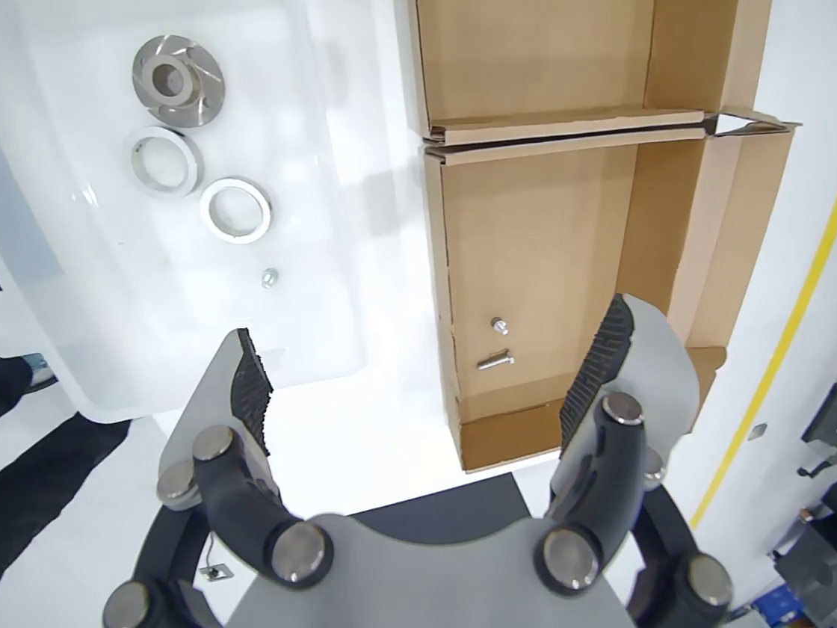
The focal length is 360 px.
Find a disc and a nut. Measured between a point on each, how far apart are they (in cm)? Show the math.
Disc: at (177, 82), depth ≈ 22.3 cm
Nut: at (267, 276), depth ≈ 30.8 cm
Difference across the image ≈ 11.8 cm
Depth difference = 30.8 - 22.3 = 8.5 cm
Total distance = sqrt(difference across the image^2 + depth difference^2) = sqrt(11.8^2 + 8.5^2) = 14.5 cm
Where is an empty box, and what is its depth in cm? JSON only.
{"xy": [530, 19], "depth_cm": 25.9}
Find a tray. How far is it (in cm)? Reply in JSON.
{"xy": [54, 242], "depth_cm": 26.1}
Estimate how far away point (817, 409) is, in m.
2.008
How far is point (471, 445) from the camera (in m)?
0.410
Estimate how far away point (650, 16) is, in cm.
27.6
